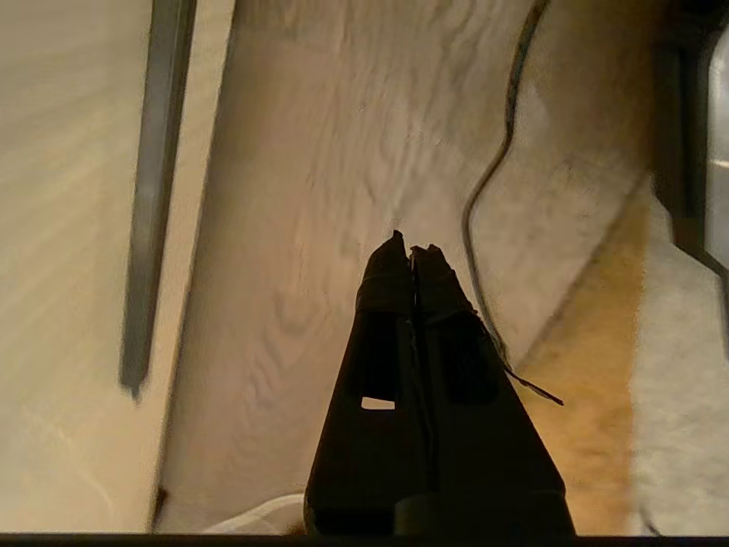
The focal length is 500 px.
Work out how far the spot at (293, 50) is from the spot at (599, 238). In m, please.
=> Somewhere around 0.398m.
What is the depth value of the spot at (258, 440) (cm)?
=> 81.0cm from the camera.
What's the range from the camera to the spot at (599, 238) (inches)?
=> Around 22.8in.
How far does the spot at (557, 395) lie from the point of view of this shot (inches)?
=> Roughly 27.5in.
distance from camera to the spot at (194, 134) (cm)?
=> 39.3cm from the camera.
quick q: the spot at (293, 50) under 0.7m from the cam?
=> Yes.
